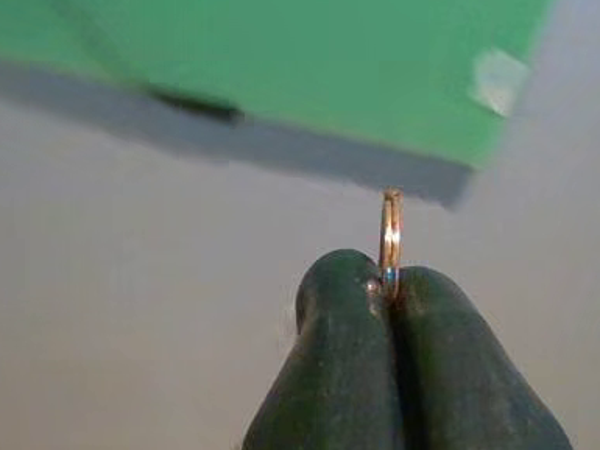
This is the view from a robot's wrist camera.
<question>From the camera's viewpoint, is the spot at pixel (469, 172) closer in than the spot at pixel (318, 400)? (yes/no)</question>
<answer>no</answer>
<question>Find which of the spot at pixel (352, 369) and the spot at pixel (583, 130) lies farther from the camera.</question>
<answer>My answer is the spot at pixel (583, 130).</answer>
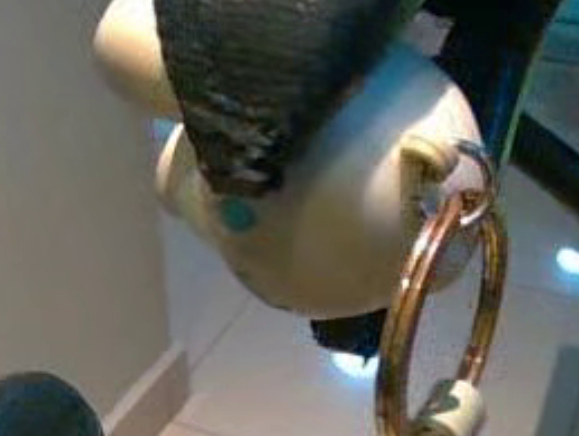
<question>Find which of the spot at pixel (269, 48) and the spot at pixel (475, 65) lies farther from the camera.</question>
<answer>My answer is the spot at pixel (475, 65).</answer>
